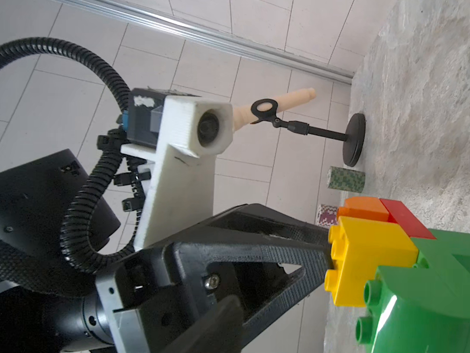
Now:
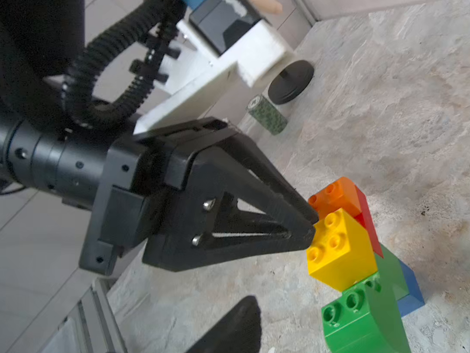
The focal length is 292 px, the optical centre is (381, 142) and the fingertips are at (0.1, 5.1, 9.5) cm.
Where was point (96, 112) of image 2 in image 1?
[104, 257]
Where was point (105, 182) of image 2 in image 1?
[108, 312]
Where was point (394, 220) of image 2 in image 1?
out of view
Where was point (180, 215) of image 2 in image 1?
[193, 306]
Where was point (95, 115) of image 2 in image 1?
[102, 260]
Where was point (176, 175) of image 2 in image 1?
[162, 273]
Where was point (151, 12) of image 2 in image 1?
[108, 156]
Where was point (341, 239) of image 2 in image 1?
[343, 242]
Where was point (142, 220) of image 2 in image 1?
[147, 328]
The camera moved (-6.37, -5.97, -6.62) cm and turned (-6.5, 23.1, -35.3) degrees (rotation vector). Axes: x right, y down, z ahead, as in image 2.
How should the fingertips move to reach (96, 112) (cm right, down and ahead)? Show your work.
In image 1: (104, 257)
Lens distortion: small
With the camera's turn undone = (104, 257) rotated by (6.5, -23.1, 35.3) degrees = (-316, -85)
Shift in x = -316 - 96 = -412 px
Pixels from centre = -316 - 381 = -697 px
Depth = (focal length * move right - pixels from centre * move ahead) / shift = (292 * (-6.37) - (-697) * (-6.62)) / (-412) = (-1860.04 - 4614.14) / (-412) = -6474.18 / (-412) = 15.7 cm
Right of the camera = (x - centre x) * depth / focal length = (96 - 381) * 15.7 / 292 = -15.3 cm
Down from the camera = (y - centre y) * depth / focal length = (112 - 142) * 15.7 / 292 = -1.6 cm
From the fingertips = (right, down, depth) - fingertips = (-15.3, -1.6, 15.7) - (0.1, 5.1, 9.5) = (-15.4, -6.7, 6.2) cm
Is that point where the fingertips would close? no
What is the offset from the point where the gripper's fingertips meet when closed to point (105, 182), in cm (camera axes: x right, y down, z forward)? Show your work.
In image 1: (108, 312)
Lens distortion: small
With the camera's turn undone = (108, 312) rotated by (6.5, -23.1, 35.3) degrees = (-367, 4)
Shift in x = -367 - 105 = -472 px
Pixels from centre = -367 - 381 = -748 px
Depth = (focal length * move right - pixels from centre * move ahead) / shift = (292 * (-6.37) - (-748) * (-6.62)) / (-472) = (-1860.04 - 4951.76) / (-472) = -6811.8 / (-472) = 14.4 cm
Right of the camera ≈ -13.6 cm
Down from the camera ≈ 1.8 cm
From the fingertips = (right, down, depth) - fingertips = (-13.6, 1.8, 14.4) - (0.1, 5.1, 9.5) = (-13.7, -3.3, 4.9) cm
Is that point where the fingertips would close? no
